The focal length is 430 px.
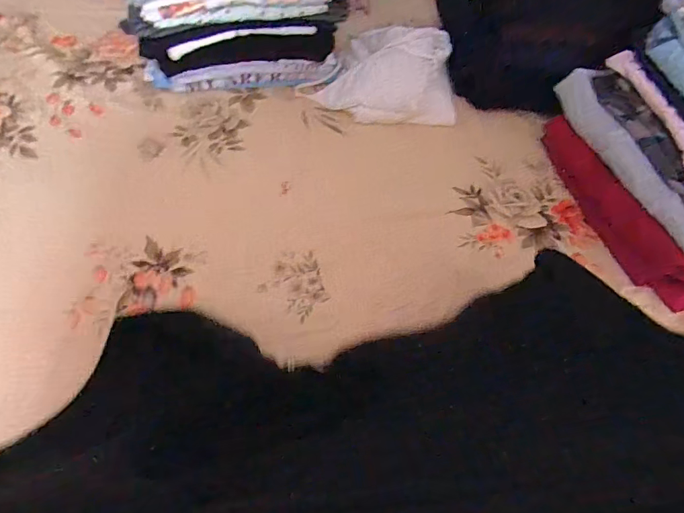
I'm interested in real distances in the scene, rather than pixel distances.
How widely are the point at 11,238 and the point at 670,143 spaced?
2.756ft

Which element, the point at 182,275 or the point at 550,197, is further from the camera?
the point at 550,197

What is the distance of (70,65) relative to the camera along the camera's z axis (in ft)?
2.533

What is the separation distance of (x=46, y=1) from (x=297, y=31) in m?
0.579

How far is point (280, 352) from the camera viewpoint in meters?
0.496

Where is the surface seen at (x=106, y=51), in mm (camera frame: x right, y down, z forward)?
(-441, -384, 809)

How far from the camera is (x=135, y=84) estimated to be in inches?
29.83

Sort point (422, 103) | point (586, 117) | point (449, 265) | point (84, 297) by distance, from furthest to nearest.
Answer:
point (422, 103) → point (586, 117) → point (449, 265) → point (84, 297)

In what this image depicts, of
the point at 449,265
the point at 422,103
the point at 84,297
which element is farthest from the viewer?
the point at 422,103

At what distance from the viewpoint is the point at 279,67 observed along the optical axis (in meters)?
0.757

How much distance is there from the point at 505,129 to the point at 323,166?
32.6cm

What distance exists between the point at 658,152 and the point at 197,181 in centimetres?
62.4

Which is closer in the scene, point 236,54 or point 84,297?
point 84,297

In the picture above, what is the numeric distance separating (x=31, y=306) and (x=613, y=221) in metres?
0.766

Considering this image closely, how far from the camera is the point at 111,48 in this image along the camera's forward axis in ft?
2.675

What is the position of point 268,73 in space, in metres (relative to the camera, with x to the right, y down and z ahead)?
(-0.129, -0.321, 0.758)

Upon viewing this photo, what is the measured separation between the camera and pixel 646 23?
0.598 metres

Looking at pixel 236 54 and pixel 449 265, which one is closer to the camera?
pixel 449 265

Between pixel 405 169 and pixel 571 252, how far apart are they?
0.888 ft

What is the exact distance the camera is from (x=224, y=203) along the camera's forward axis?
615 mm

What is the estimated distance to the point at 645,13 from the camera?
0.601 meters

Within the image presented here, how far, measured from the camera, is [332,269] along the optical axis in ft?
1.880

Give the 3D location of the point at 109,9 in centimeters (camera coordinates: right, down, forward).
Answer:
(-47.2, -50.3, 87.8)
